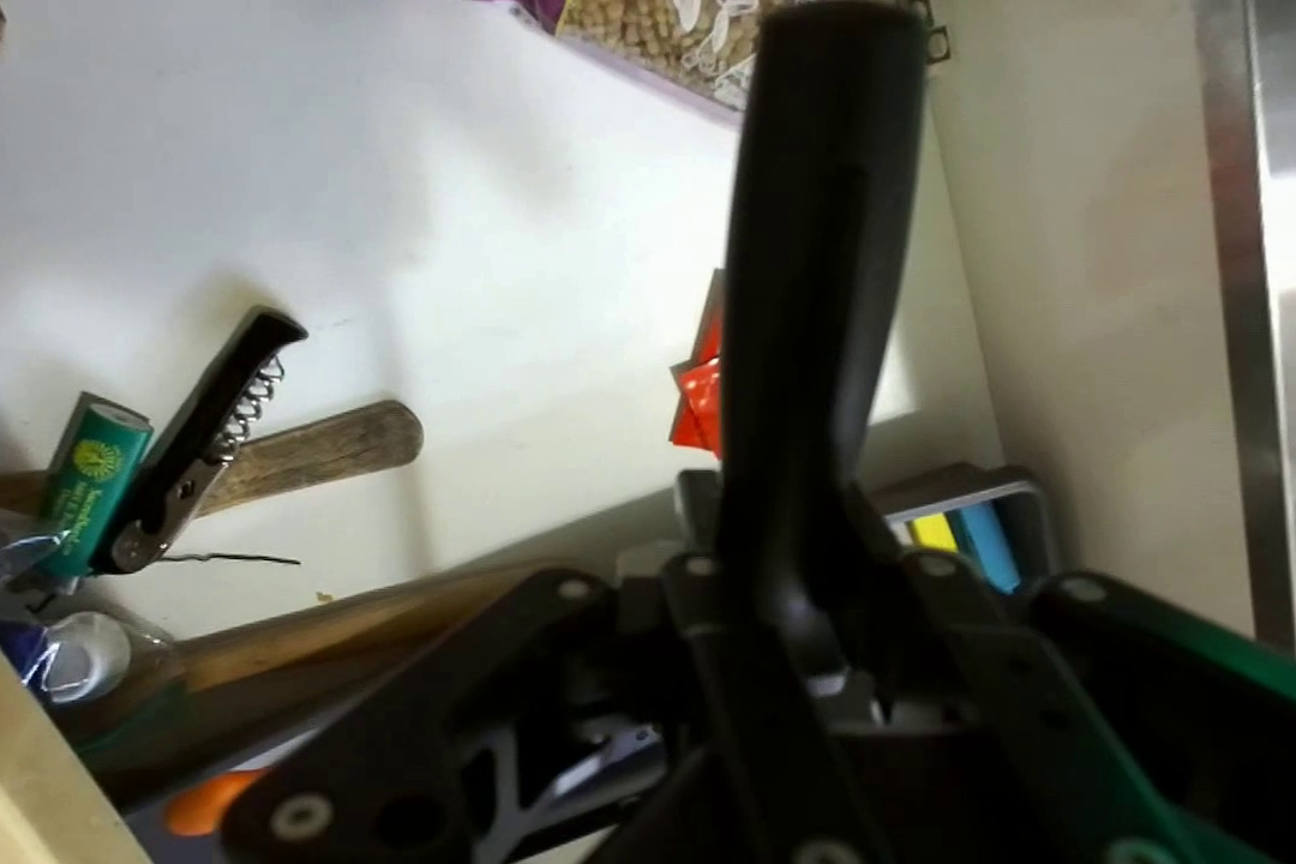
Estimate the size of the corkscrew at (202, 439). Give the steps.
Real size: about 13.0 cm
Endpoints: (112, 571), (287, 316)
Size in the image = sqrt((287 - 112)^2 + (571 - 316)^2) = 309 px
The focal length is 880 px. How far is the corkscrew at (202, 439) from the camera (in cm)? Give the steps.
Depth = focal length * real size / size in the image = 880 * 13.0 / 309 = 37.0 cm
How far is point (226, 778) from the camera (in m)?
0.363
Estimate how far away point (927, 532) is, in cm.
38.2
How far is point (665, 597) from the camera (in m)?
0.121
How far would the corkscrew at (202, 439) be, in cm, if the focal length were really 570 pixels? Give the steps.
Depth = focal length * real size / size in the image = 570 * 13.0 / 309 = 24.0 cm
